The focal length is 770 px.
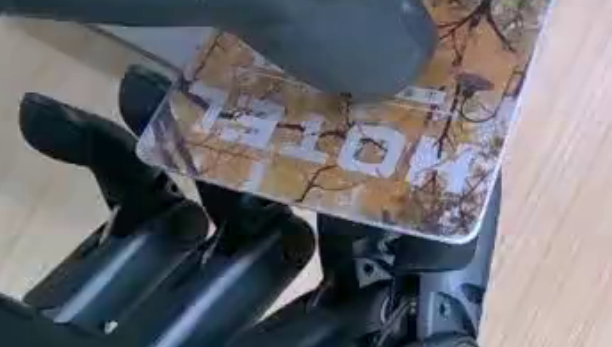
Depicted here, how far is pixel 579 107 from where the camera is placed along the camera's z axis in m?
0.260

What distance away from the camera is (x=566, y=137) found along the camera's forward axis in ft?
0.850

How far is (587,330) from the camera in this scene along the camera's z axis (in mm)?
263

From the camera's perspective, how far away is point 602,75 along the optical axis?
0.855ft

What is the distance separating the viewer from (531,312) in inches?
10.16

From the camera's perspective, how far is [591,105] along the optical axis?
0.855 ft

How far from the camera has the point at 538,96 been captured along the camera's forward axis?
0.256 m

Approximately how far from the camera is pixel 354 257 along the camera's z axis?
12.9cm

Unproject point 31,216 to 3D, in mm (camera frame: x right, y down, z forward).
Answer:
(-73, 12, 220)

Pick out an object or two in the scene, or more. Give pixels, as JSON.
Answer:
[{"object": "card", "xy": [477, 18]}]
